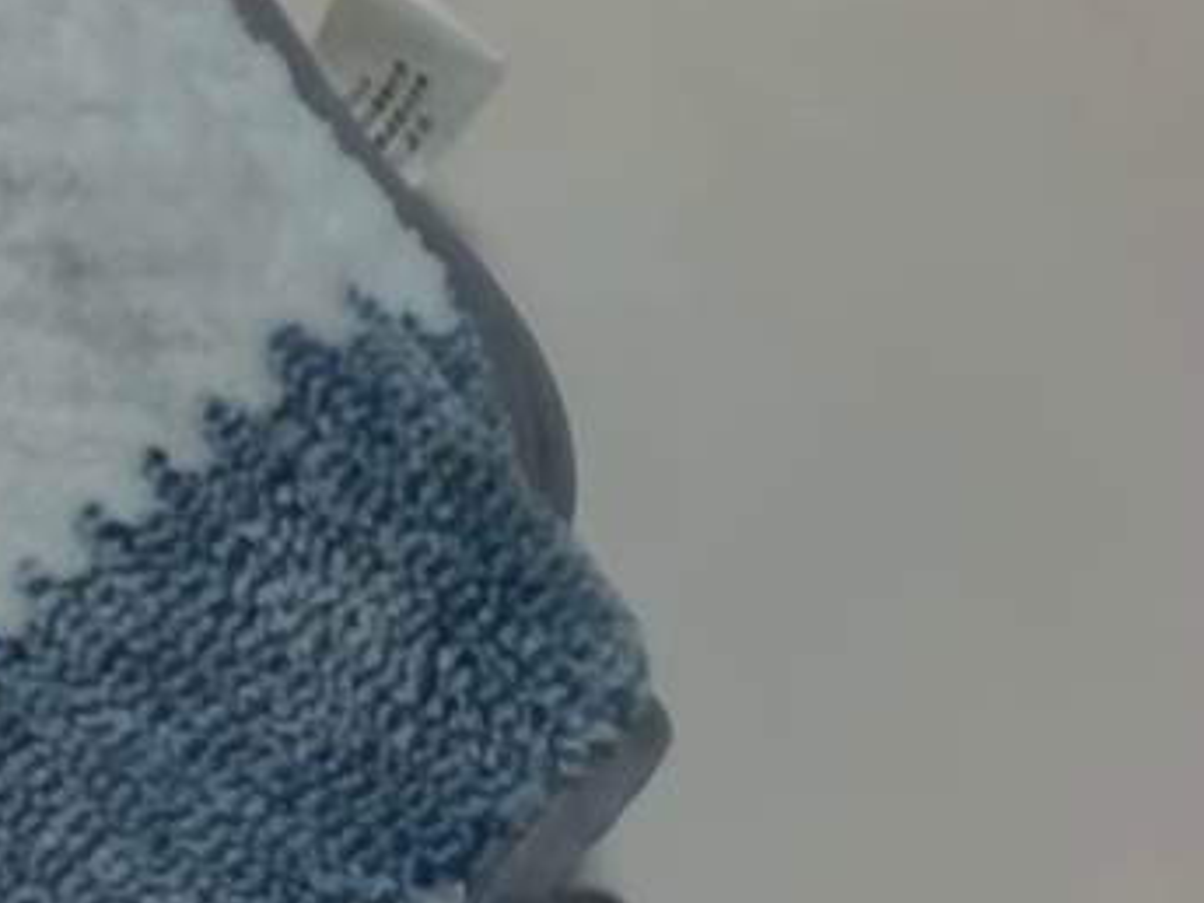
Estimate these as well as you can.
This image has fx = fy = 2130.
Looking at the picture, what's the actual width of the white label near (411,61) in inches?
0.7

